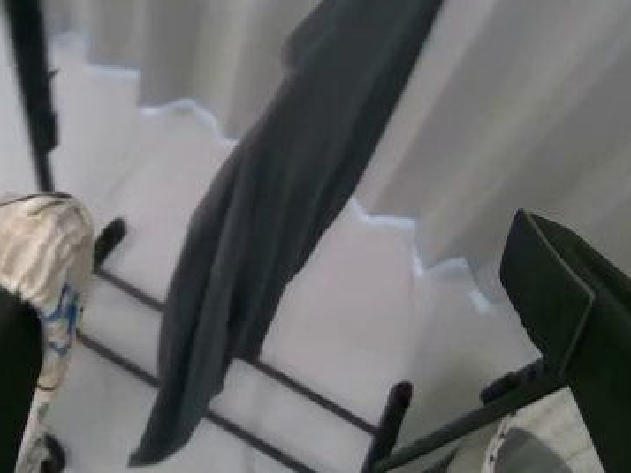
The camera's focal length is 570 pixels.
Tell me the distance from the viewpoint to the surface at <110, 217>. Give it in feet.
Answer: ~4.1 feet
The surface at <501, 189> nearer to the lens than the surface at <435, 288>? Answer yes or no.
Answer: yes
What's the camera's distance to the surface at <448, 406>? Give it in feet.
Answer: ~4.1 feet
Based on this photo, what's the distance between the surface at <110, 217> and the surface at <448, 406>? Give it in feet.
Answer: ~2.8 feet
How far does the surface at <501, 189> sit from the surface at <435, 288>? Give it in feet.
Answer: ~1.0 feet
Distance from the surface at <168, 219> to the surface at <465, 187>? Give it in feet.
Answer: ~2.2 feet
